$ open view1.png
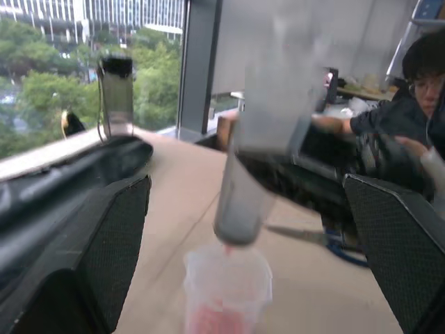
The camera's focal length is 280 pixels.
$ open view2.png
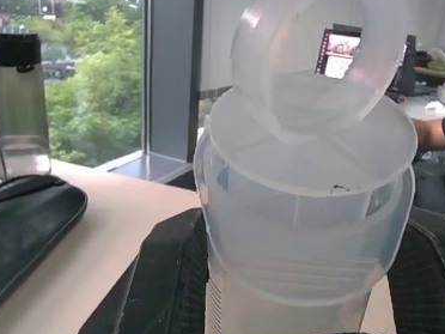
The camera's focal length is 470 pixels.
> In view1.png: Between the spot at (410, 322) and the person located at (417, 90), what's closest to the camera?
spot at (410, 322)
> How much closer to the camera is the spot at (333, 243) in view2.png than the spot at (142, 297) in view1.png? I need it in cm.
22.1
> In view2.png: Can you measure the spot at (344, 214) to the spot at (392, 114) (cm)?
2.3
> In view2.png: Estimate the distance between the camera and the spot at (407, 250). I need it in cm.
8.4
